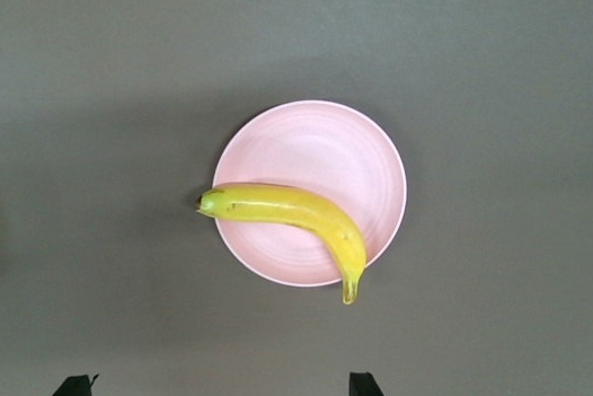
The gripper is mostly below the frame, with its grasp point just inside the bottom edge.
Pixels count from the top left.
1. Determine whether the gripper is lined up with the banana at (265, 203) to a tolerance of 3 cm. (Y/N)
N
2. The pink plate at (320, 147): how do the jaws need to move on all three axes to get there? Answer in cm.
To land the fingertips on the pink plate at (320, 147), translate the gripper 8.7 cm to the right, 10.4 cm up and 30.0 cm forward.
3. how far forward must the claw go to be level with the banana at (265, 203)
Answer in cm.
In the pointing direction, the distance still to close between the jaws and the banana at (265, 203) is 27.0 cm.
